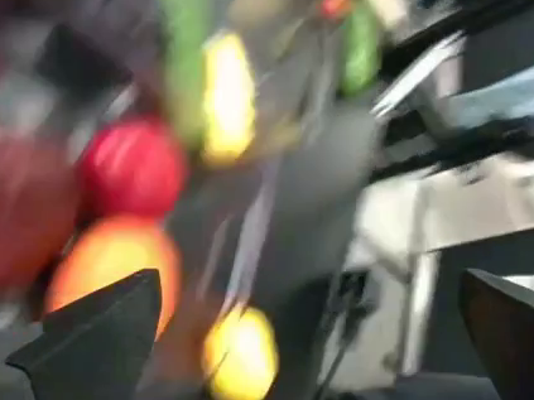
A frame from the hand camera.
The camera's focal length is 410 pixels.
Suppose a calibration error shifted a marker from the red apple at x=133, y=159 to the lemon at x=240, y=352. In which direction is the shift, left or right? Right
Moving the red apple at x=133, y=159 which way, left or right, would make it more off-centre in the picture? Left
